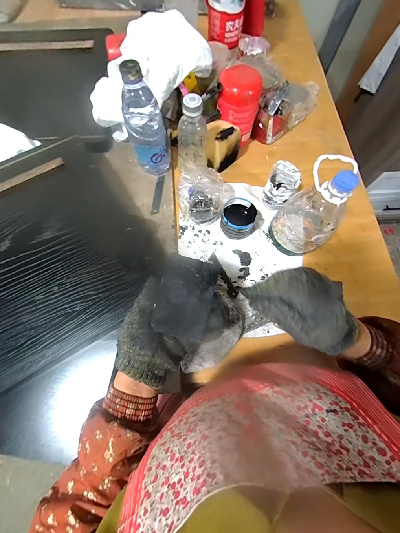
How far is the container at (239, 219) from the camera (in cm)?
43.6
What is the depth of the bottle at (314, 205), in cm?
38.0
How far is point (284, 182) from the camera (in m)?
0.418
